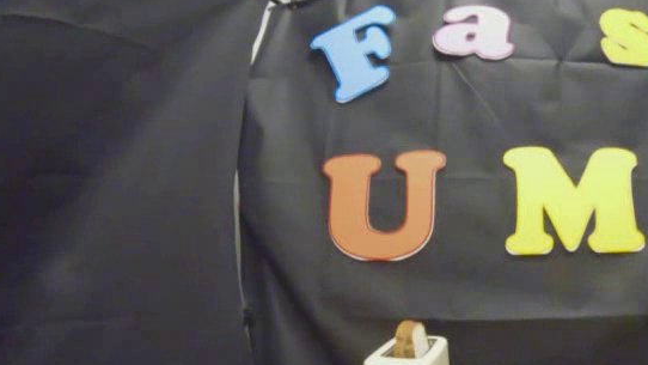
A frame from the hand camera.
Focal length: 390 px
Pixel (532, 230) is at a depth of 795 mm.
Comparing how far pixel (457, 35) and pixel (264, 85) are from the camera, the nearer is pixel (457, 35).
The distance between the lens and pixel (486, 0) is 1036 mm.
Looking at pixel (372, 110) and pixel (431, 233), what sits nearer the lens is pixel (431, 233).
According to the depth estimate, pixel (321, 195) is 1074 mm from the camera.
